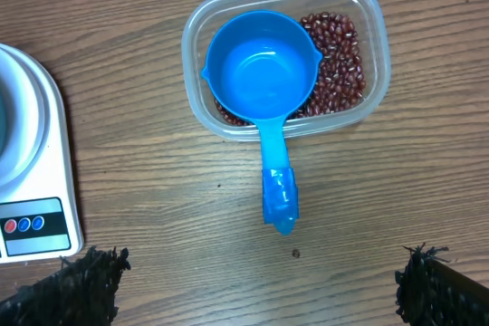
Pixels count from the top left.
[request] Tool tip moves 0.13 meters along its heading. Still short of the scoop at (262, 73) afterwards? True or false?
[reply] true
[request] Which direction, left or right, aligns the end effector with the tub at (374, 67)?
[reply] right
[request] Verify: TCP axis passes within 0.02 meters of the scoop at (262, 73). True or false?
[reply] false
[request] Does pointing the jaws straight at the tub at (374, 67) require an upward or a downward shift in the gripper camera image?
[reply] up
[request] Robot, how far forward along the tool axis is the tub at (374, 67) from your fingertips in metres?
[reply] ~0.176 meters
